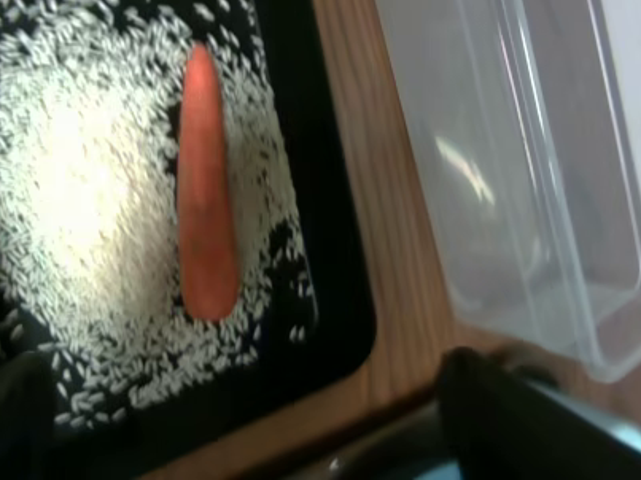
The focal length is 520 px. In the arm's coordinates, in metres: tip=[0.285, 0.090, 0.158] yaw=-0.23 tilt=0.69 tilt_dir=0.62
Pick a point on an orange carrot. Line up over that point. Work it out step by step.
Orange carrot: pixel (209, 274)
Going straight down, the gripper lands at: (75, 277)
Offset right in the picture ≈ 0.055 m
Offset up in the picture ≈ 0.002 m
Picture right, in the arm's axes = (cos(yaw), sin(yaw)) = (cos(-0.23), sin(-0.23)) = (0.974, -0.228)
Picture up, in the arm's axes = (-sin(yaw), cos(yaw)) = (0.228, 0.974)
Move = offset right × picture right + offset up × picture up = 0.055 × (0.974, -0.228) + 0.002 × (0.228, 0.974) = (0.054, -0.011) m
Goal = tip + move = (0.285, 0.090) + (0.054, -0.011) = (0.339, 0.079) m
Distance to move = √(0.054² + (-0.011)²) = 0.055 m
Already lined up (within 0.02 m)? 0.055 ≥ 0.02, so no
